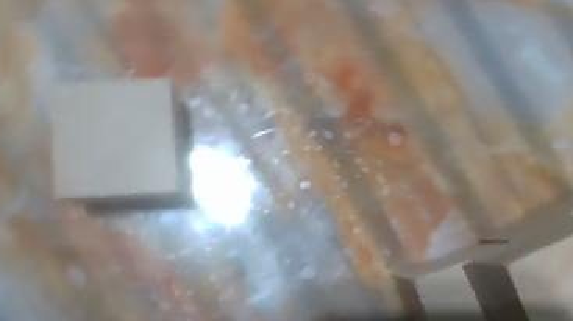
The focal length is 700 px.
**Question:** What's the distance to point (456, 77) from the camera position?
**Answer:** Around 35.2 centimeters

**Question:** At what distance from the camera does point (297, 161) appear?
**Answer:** Around 34.4 centimeters

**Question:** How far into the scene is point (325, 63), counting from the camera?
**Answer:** Around 35.0 centimeters

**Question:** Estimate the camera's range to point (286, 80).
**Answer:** Around 34.8 centimeters

